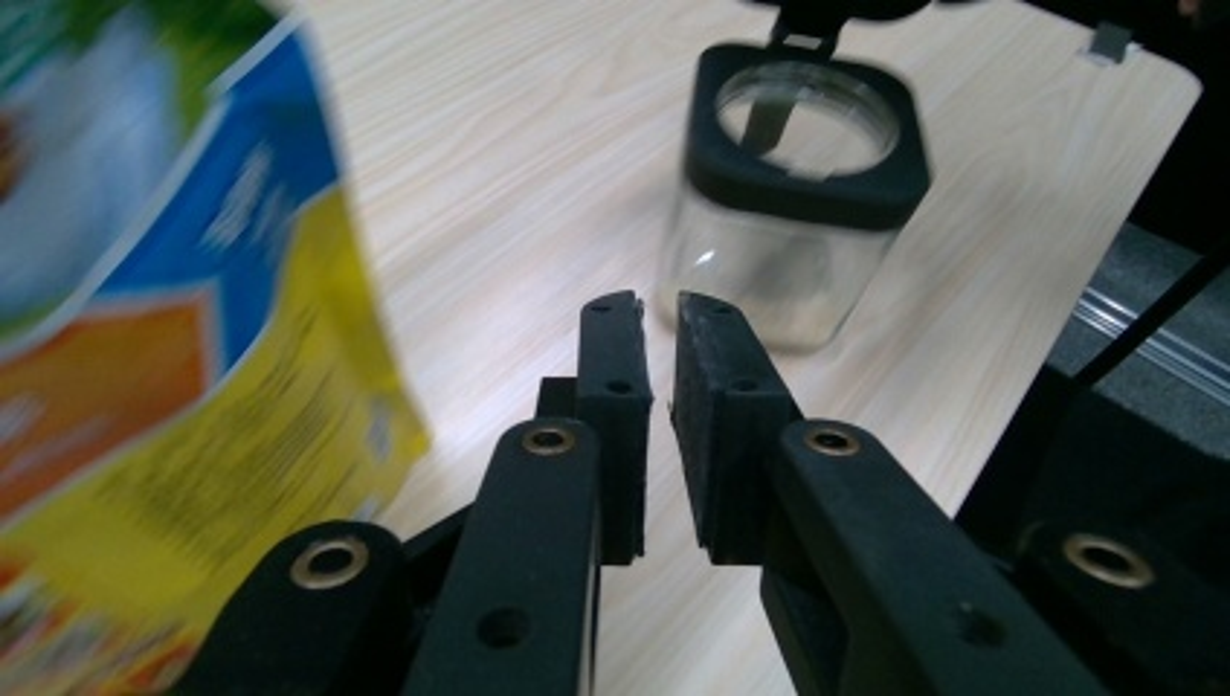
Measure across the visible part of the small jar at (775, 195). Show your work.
Real size ~ 6.5 cm
Edges: (683, 178), (902, 220)
Size in the image = sqrt((902 - 683)**2 + (220 - 178)**2) = 223 px
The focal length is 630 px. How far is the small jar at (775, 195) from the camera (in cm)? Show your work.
Depth = focal length * real size / size in the image = 630 * 6.5 / 223 = 18.4 cm
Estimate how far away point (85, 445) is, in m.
0.094
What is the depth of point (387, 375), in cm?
16.4
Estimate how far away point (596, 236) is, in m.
0.274
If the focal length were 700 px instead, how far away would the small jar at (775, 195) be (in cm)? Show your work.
Depth = focal length * real size / size in the image = 700 * 6.5 / 223 = 20.4 cm
